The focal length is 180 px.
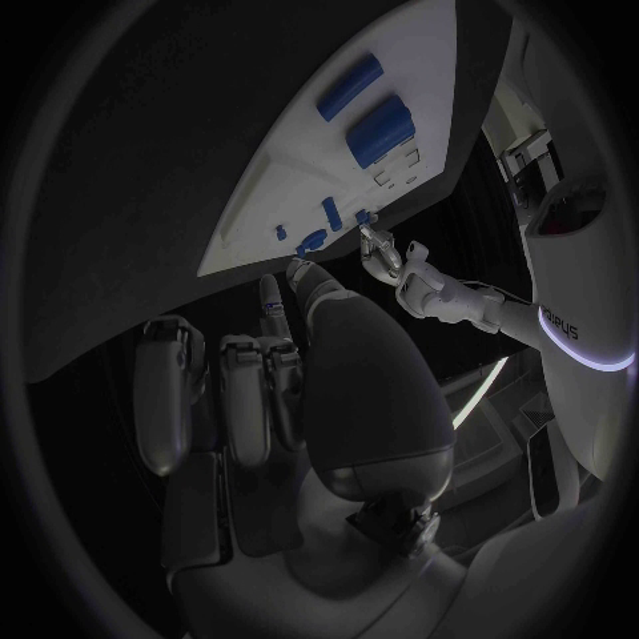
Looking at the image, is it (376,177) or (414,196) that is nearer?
(376,177)

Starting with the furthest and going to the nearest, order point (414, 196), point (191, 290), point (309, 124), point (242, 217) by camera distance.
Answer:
1. point (414, 196)
2. point (191, 290)
3. point (242, 217)
4. point (309, 124)

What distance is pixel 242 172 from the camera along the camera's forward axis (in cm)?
13.1

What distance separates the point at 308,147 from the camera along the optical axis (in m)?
0.124

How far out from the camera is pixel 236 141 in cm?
9.9

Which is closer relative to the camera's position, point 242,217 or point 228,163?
point 228,163

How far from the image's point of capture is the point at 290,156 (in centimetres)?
12.7

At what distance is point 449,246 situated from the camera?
0.925 m

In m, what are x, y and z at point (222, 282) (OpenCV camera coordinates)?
(-0.203, -0.063, 0.371)

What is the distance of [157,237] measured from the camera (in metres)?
0.133

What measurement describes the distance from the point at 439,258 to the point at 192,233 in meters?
1.234

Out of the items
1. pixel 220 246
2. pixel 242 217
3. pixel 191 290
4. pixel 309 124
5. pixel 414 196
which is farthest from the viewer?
pixel 414 196

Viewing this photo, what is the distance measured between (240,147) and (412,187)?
32.7 centimetres

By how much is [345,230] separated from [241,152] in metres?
0.366

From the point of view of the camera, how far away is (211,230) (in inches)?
7.19

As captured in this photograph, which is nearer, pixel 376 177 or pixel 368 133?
pixel 368 133

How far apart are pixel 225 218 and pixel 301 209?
96 mm

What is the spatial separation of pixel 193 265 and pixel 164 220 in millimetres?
118

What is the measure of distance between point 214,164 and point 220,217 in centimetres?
6.7

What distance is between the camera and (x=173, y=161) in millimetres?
82

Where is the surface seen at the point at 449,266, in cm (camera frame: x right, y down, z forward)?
(86.4, -26.0, 94.0)

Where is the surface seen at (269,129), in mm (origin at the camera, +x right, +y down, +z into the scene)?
(-33, -112, 103)

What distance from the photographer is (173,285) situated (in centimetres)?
24.3
